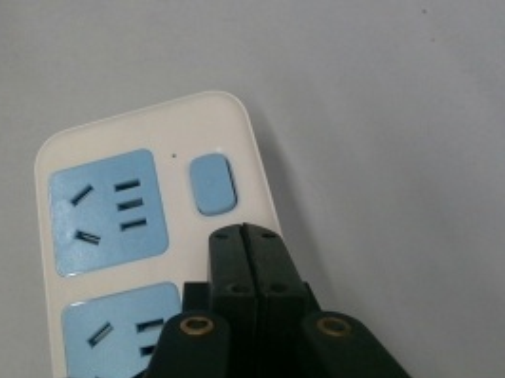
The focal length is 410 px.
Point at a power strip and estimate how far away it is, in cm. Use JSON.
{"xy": [150, 175], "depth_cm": 12.3}
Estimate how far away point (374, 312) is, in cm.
13.0
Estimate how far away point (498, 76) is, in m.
0.143
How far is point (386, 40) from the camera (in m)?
0.155
